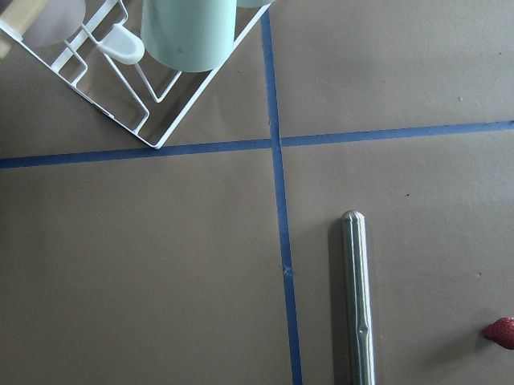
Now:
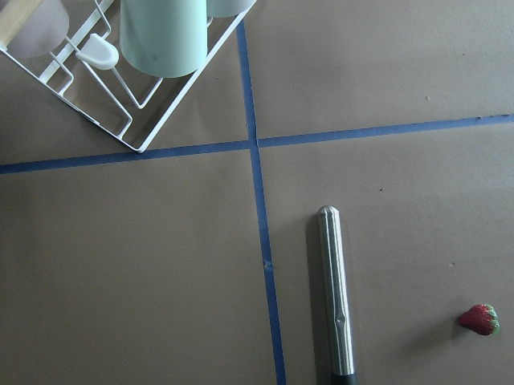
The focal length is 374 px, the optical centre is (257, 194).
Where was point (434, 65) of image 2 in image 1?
[469, 64]
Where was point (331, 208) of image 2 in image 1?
[356, 213]
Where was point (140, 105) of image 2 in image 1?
[158, 99]
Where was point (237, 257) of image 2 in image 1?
[255, 262]
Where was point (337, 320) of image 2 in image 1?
[359, 330]
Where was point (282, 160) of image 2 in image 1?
[305, 161]
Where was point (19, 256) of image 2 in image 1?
[28, 254]
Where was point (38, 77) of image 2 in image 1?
[50, 65]
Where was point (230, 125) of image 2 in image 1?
[251, 122]
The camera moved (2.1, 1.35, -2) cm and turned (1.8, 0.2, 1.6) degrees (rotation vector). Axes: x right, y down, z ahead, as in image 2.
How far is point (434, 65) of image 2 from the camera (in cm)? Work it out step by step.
In image 1: (469, 64)
Lens distortion: small
Corrected for the turn = (469, 64) rotated by (-1.8, -0.2, -1.6) degrees = (462, 72)
Disparity in x = 462 - 434 = 28 px
Pixels from centre = 462 - 257 = 205 px
Depth = (focal length * move right - pixels from centre * move ahead) / disparity = (374 * 2.1 - 205 * (-2)) / 28 = (785.4 - (-410)) / 28 = 1195.4 / 28 = 42.7 cm
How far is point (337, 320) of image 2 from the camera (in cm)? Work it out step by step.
In image 1: (359, 330)
Lens distortion: small
Corrected for the turn = (359, 330) rotated by (-1.8, -0.2, -1.6) degrees = (363, 340)
Disparity in x = 363 - 337 = 26 px
Pixels from centre = 363 - 257 = 106 px
Depth = (focal length * move right - pixels from centre * move ahead) / disparity = (374 * 2.1 - 106 * (-2)) / 26 = (785.4 - (-212)) / 26 = 997.4 / 26 = 38.4 cm
